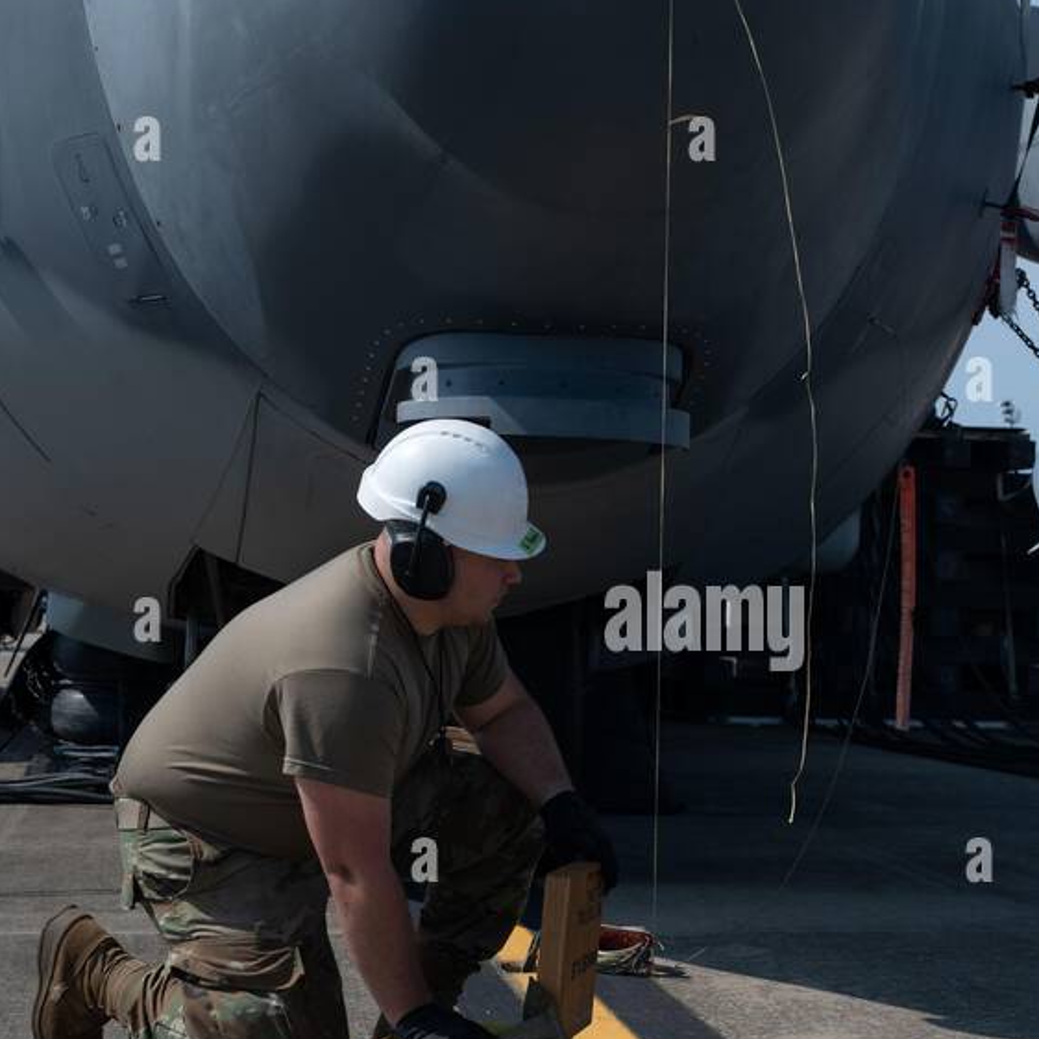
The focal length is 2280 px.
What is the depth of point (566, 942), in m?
4.61
